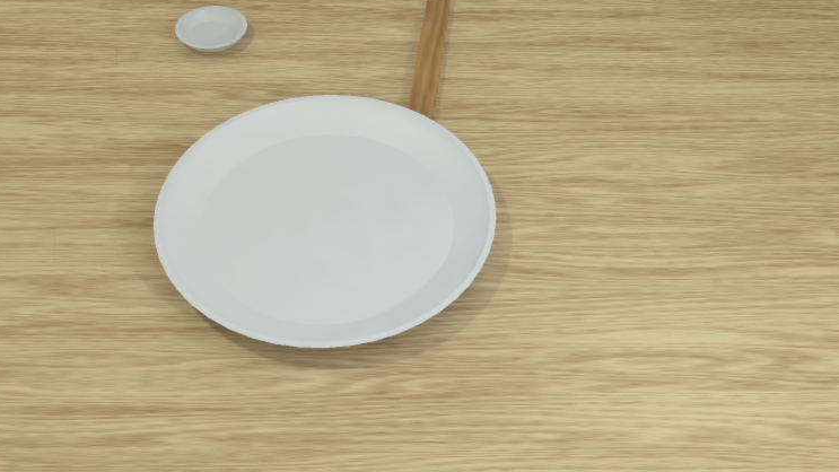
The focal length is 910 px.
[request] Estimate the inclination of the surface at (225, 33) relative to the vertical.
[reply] 90°.
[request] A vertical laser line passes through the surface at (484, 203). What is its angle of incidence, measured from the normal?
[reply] 40°.
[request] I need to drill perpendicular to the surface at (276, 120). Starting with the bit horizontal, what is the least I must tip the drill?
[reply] 57°.
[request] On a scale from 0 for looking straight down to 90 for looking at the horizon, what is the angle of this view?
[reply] 41°.
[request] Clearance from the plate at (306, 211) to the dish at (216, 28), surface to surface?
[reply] 10.2 centimeters.
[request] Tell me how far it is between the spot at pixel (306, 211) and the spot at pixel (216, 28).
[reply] 25.2 centimeters.
